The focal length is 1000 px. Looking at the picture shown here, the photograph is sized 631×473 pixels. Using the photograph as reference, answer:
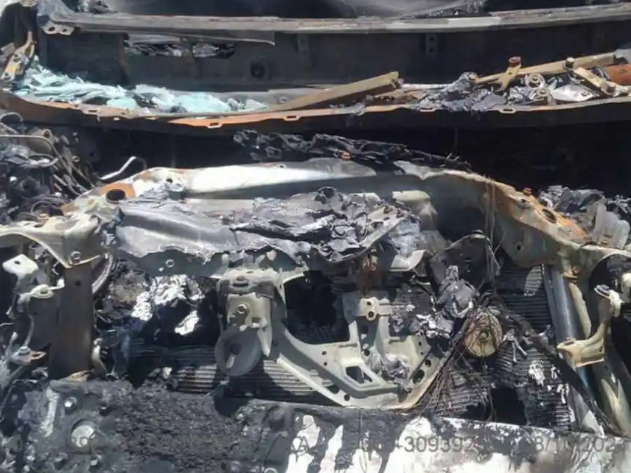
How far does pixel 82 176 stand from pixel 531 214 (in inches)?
48.5

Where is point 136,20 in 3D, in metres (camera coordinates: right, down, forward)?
(-0.53, -0.65, 2.95)

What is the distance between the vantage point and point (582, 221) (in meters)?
2.33

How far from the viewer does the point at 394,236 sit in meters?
2.16

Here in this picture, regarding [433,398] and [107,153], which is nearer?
[433,398]

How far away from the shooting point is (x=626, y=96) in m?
2.48

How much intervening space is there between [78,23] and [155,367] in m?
1.22

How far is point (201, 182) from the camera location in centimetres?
231

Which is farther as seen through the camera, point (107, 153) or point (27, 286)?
point (107, 153)

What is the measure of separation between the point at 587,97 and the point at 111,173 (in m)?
1.28

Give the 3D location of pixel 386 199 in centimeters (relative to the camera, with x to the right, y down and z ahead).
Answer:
(16, -9, 226)

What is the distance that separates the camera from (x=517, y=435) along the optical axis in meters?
1.89

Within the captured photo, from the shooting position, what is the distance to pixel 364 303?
7.10ft

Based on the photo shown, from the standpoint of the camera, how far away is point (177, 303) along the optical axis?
229 cm

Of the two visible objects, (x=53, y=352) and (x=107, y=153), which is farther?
(x=107, y=153)

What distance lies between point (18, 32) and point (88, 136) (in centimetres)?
60

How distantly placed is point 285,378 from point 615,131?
1.25 meters

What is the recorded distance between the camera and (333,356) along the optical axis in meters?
2.09

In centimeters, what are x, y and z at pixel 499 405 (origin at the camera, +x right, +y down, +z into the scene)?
(40, 37, 218)

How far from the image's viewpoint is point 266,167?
2.38 meters

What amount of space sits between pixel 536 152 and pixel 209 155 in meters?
0.91
